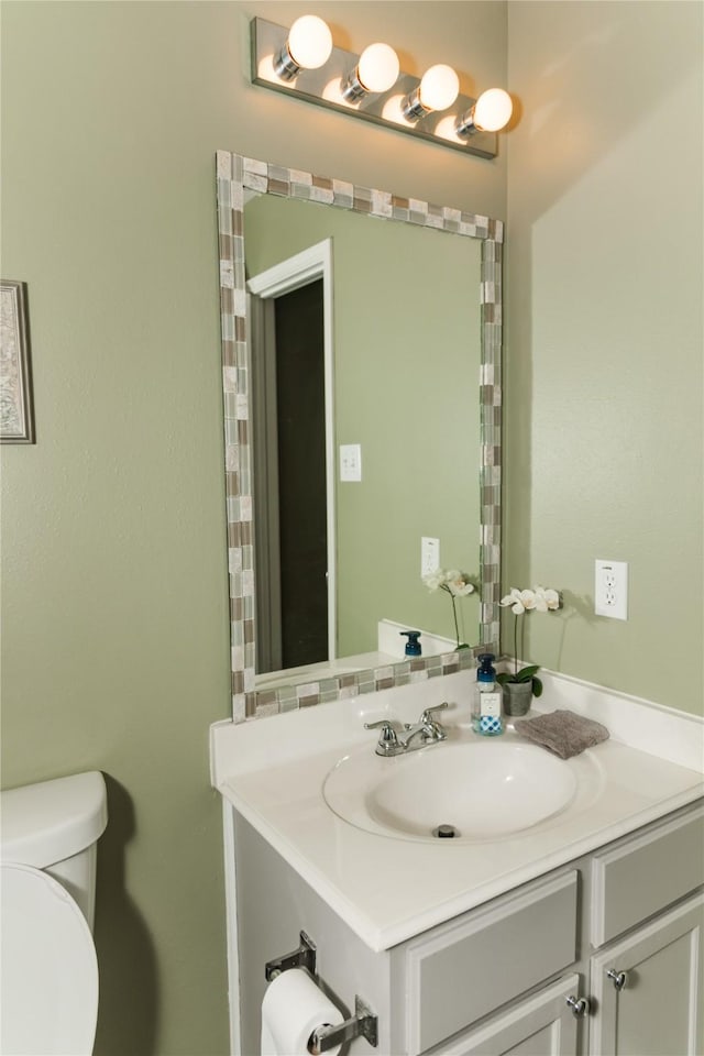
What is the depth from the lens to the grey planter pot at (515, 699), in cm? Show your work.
Edge pixels: (517, 683), (517, 717)
Physical size parallel to the image plane ≈ 7.7 cm
Size in pixels = 717 − 683 = 34 px
Focal length ≈ 710 px
Depth = focal length × physical size / size in pixels = 710 × 7.7 / 34 = 160.8 cm
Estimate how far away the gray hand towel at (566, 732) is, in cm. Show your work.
Edge pixels: (513, 723), (609, 737)
Physical size parallel to the image plane ≈ 19.3 cm
Size in pixels = √((609 − 513)² + (737 − 723)²) = 97 px
Depth = focal length × physical size / size in pixels = 710 × 19.3 / 97 = 141.3 cm
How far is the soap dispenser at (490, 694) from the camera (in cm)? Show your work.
Edge pixels: (487, 653), (487, 736)
Physical size parallel to the image plane ≈ 17.6 cm
Size in pixels = 736 − 653 = 83 px
Depth = focal length × physical size / size in pixels = 710 × 17.6 / 83 = 150.6 cm
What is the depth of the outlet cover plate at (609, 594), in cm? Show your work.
Edge pixels: (611, 560), (611, 619)
Physical size parallel to the image plane ≈ 12.1 cm
Size in pixels = 619 − 560 = 59 px
Depth = focal length × physical size / size in pixels = 710 × 12.1 / 59 = 145.6 cm
